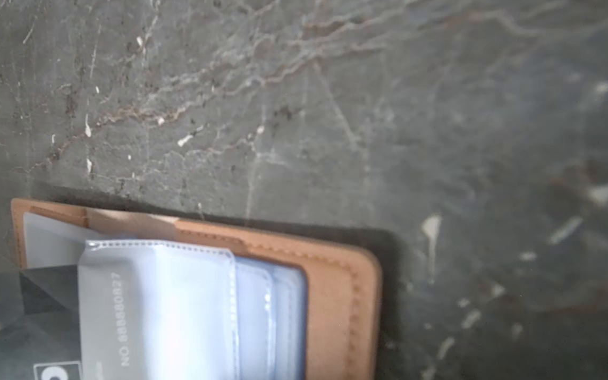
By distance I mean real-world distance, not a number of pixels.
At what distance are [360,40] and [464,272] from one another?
0.151 ft

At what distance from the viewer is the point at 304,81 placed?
0.084m

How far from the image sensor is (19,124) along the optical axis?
15.1cm

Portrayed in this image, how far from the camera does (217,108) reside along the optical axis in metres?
0.095

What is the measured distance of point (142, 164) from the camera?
0.360 ft

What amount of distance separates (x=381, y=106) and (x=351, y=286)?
3.4cm

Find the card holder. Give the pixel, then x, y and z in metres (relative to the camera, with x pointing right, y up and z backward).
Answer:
(199,326), at (-0.028, -0.034, -0.088)

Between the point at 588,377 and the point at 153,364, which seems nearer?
the point at 588,377

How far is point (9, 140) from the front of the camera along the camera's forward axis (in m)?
0.157

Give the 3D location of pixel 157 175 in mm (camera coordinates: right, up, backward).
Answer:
(-47, 5, -107)

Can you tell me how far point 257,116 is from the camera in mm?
90

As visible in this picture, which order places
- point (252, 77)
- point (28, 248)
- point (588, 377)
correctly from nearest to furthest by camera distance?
point (588, 377), point (252, 77), point (28, 248)

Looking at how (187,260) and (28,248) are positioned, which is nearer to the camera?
(187,260)

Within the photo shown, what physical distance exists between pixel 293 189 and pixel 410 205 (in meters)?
0.025

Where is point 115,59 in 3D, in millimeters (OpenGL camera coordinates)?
(-65, 42, -115)

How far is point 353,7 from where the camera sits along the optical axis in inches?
3.11

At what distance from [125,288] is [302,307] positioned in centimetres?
5.4

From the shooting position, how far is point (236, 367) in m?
0.083
